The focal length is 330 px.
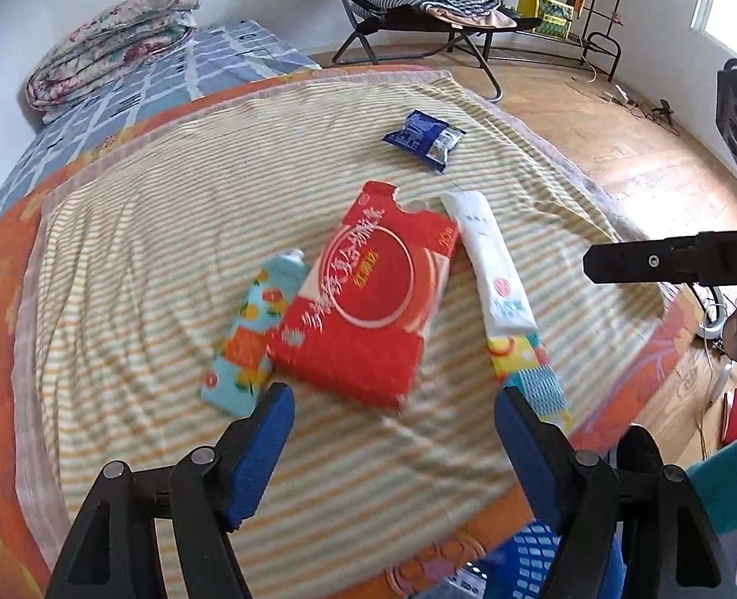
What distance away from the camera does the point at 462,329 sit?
0.657ft

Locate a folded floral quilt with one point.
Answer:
(114, 42)

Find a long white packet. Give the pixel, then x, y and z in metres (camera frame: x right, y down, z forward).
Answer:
(504,291), at (0.087, -0.005, 0.202)

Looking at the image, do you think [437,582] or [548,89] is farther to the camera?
[548,89]

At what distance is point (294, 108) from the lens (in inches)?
13.90

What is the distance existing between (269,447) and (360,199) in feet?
0.604

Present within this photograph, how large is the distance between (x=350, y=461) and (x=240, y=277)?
13.9 centimetres

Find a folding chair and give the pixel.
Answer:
(415,14)

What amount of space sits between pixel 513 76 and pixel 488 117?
154.7 cm

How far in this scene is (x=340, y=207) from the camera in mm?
255

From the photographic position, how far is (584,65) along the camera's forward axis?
1810 mm

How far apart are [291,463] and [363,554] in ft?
0.203

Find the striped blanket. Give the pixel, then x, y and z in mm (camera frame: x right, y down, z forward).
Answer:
(173, 264), at (-149, -27, 220)

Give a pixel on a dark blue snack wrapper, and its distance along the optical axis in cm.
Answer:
[424, 137], 29.1 cm

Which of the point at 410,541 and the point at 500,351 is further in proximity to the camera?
the point at 500,351

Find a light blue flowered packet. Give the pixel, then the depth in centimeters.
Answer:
[254, 334], 18.5 centimeters

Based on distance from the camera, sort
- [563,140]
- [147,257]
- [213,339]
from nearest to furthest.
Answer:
[213,339]
[147,257]
[563,140]

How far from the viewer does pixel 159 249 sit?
0.746 ft

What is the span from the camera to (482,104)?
0.416 metres

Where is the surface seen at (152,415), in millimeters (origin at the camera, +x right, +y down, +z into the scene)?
(-131, 69, 161)

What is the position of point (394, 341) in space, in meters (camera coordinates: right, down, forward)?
(0.013, 0.021, 0.168)

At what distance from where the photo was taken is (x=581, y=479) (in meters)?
0.059

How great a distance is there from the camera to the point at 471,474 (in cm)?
15.6
